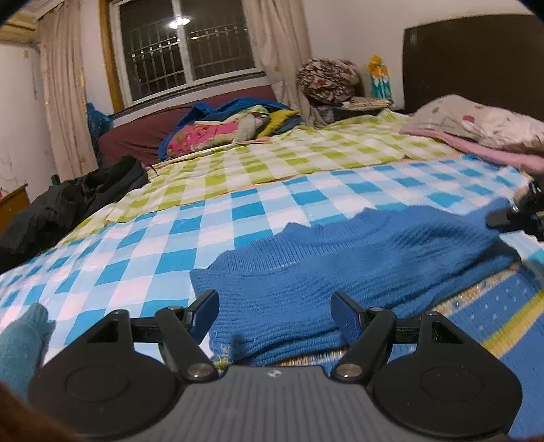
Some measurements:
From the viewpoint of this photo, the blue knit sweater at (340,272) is 21.6 centimetres away.
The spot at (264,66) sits 173.4 centimetres from the camera.
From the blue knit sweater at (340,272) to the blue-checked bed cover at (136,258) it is 29.8 centimetres.
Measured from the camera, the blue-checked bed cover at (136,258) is 34.7 centimetres away.
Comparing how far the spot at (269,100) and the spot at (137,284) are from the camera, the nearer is the spot at (137,284).
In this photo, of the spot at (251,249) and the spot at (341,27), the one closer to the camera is the spot at (251,249).
